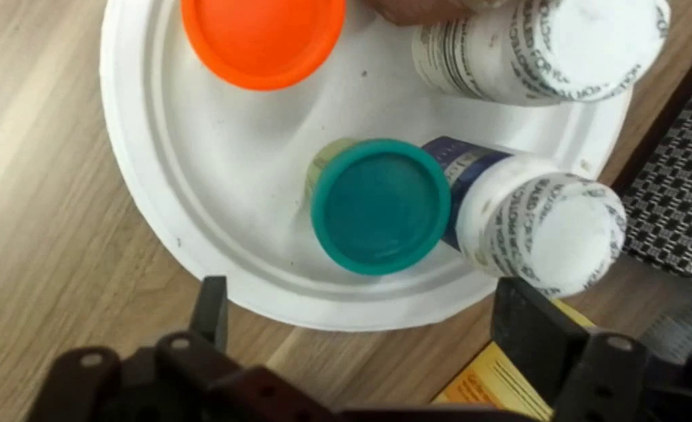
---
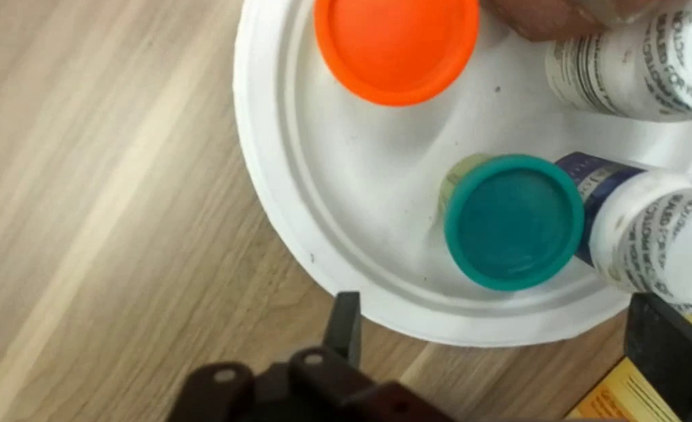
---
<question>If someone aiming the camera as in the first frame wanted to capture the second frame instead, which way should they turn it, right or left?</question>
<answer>Left</answer>
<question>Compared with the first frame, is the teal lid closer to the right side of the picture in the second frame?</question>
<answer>Yes</answer>
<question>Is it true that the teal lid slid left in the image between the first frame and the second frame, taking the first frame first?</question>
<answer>No</answer>
